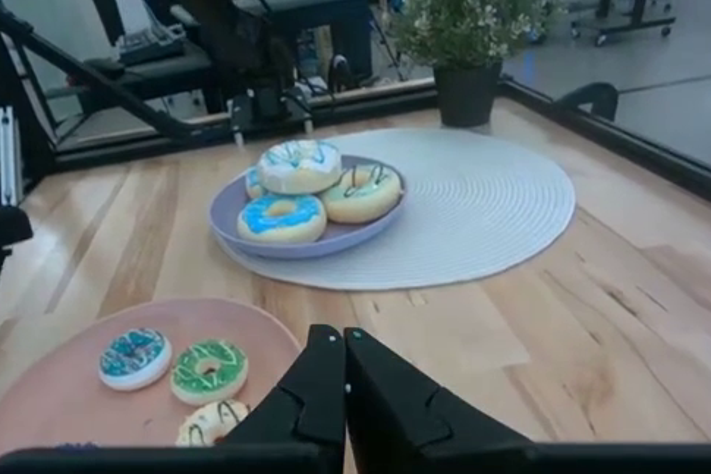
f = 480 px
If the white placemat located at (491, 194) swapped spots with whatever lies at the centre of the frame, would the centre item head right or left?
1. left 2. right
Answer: 2. right
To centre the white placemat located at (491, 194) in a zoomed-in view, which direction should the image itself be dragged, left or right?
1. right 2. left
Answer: 2. left
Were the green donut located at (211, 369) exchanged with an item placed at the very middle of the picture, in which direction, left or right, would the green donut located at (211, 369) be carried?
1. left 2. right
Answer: 2. right
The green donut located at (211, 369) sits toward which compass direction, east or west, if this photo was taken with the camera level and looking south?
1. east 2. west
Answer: 1. east
